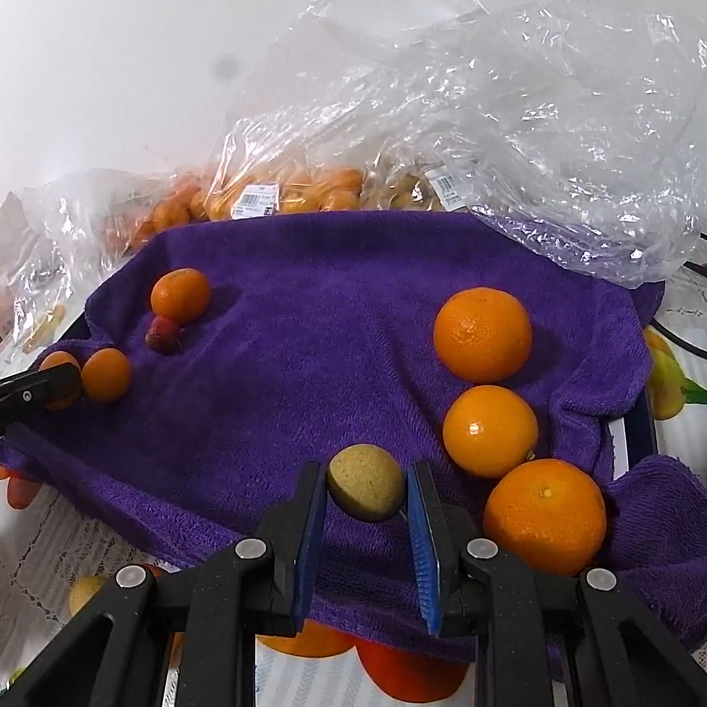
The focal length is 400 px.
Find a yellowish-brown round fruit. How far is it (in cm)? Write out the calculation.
Position in the image: (363, 476)
Edge pixels: (366, 444), (366, 521)
Size in the image = 521 - 444 = 77 px
True size: about 2.3 cm
Distance = focal length * true size / size in the image = 400 * 2.3 / 77 = 11.9 cm
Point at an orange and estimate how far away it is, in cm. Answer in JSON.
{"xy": [545, 511], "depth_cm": 10.1}
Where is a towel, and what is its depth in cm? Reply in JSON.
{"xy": [310, 354], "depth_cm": 20.4}
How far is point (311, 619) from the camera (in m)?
0.118
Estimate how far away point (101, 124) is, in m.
0.399
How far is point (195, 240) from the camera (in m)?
0.281
